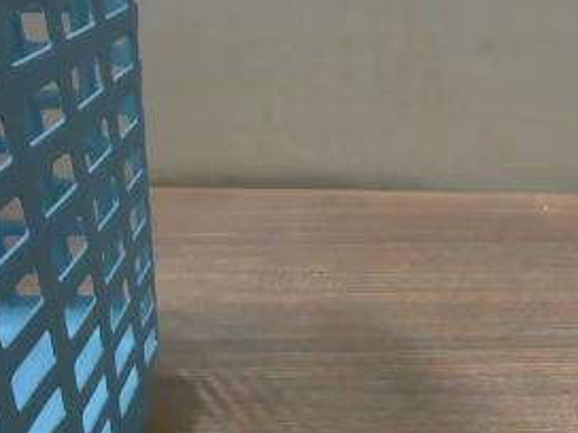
How far off is pixel (86, 66) from whoever took this picture? (Unit: centimetres) Just the number. 25.1
How far is pixel (406, 391) from where the picture was taken? (Unit: centimetres) Just the number. 37.4
What's the depth to pixel (387, 364)? (Unit: centimetres) Just the number. 39.9
How much distance separates the camera from pixel (107, 264)? (Unit: centimetres) Just the number. 28.1
Determine whether pixel (545, 306) is positioned at a distance of less than 20 cm from the camera. Write 1 for yes and 0 for no. 0
distance camera pixel (419, 5)
(Unit: centimetres) Just the number. 57.2
Give me the range from the camera to pixel (562, 54). (Unit: centimetres) Just the number. 56.5
How far from pixel (387, 364) is pixel (107, 264)? (Unit: centimetres) Just the number. 18.8
